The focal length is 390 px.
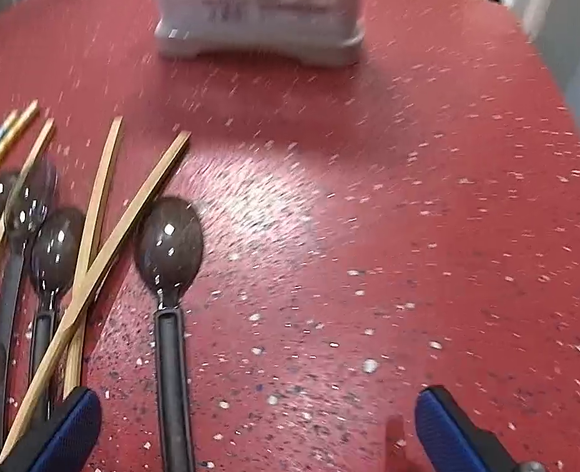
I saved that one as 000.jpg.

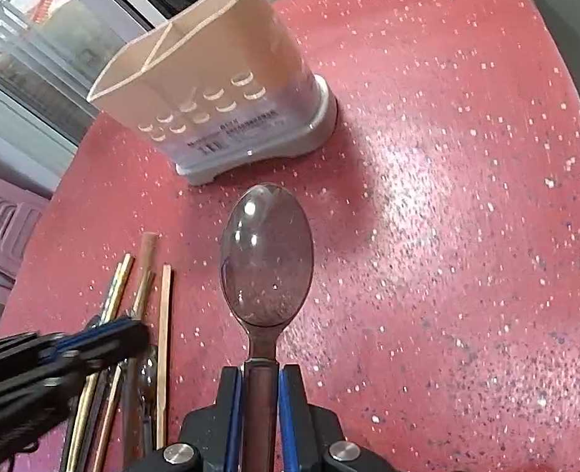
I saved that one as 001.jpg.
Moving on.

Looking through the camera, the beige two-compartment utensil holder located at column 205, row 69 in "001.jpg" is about 22.9cm away.
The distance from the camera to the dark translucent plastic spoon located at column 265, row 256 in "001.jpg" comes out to 11.9cm.
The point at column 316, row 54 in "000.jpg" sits 25.1cm from the camera.
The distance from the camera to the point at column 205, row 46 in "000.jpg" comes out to 25.6cm.
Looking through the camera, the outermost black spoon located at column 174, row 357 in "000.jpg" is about 13.4cm away.
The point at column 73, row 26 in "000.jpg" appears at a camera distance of 32.1cm.
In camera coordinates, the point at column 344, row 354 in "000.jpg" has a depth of 14.2cm.
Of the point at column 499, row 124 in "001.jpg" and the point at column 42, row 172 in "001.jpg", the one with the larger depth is the point at column 42, row 172 in "001.jpg".
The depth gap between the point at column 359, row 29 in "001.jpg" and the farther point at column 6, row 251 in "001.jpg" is 90.4cm.
